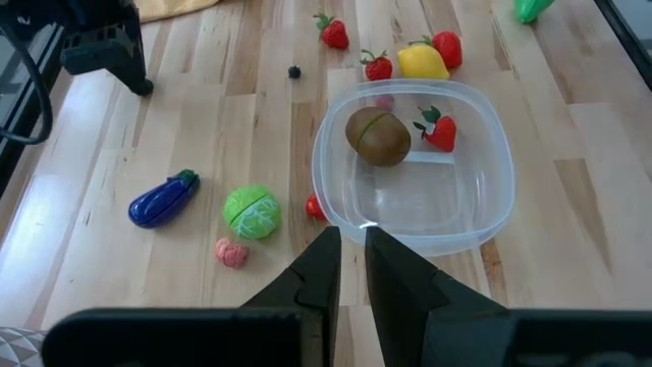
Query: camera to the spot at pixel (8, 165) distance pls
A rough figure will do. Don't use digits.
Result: Three hundred sixty-three millimetres.
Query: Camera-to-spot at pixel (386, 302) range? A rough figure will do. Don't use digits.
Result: Eighty-three millimetres.
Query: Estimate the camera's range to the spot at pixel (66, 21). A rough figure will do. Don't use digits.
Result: Two hundred eighty-nine millimetres.
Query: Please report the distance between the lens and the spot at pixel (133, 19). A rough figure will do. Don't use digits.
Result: Two hundred ninety-seven millimetres.
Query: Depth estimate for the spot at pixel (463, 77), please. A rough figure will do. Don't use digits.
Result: Three hundred eighty-five millimetres.
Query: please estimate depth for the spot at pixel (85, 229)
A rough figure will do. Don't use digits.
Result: Three hundred thirty-one millimetres.
